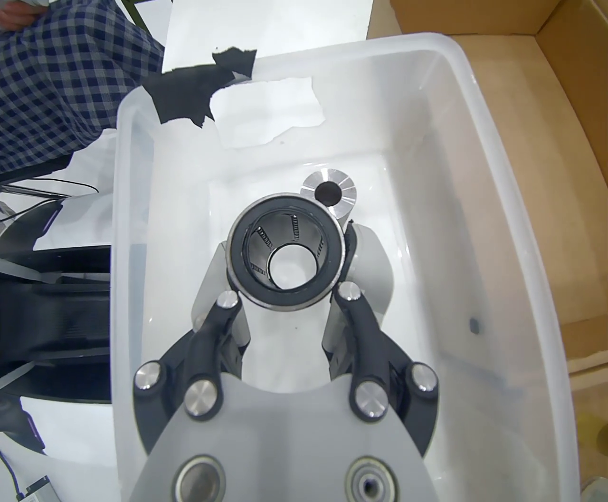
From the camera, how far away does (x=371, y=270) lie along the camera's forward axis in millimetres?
97

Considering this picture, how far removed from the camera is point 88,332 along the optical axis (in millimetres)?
489

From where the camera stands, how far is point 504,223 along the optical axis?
9.7 cm

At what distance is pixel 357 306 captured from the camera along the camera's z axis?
0.273ft

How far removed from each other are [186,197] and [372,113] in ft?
0.572

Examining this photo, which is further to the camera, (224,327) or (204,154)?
(204,154)

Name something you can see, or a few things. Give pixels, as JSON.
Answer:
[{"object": "clear tub", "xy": [428, 141]}]

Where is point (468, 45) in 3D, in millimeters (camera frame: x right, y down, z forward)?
(187, -209, 219)

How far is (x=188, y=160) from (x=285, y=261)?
4.64 inches

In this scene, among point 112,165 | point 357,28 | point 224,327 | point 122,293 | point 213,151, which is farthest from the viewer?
point 112,165

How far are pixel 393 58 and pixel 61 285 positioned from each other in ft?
2.366

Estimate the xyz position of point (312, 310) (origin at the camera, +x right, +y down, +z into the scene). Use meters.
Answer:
(0.015, 0.058, 0.189)

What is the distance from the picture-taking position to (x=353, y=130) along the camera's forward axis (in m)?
0.181

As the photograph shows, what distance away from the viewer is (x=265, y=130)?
168 millimetres

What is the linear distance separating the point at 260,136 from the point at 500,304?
0.183 meters

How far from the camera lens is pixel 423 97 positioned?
0.141 meters

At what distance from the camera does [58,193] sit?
550mm
